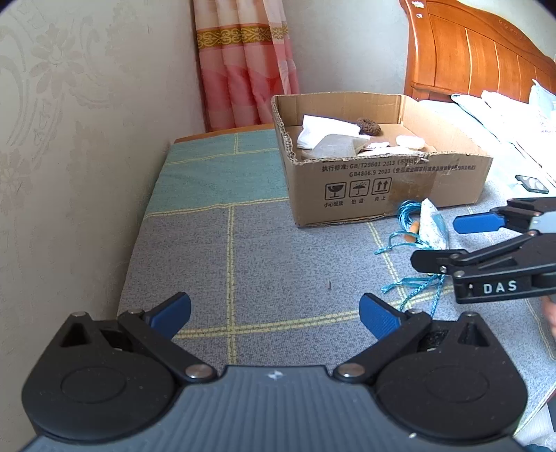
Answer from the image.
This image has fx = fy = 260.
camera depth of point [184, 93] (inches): 21
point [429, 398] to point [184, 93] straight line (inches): 27
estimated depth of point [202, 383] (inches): 2
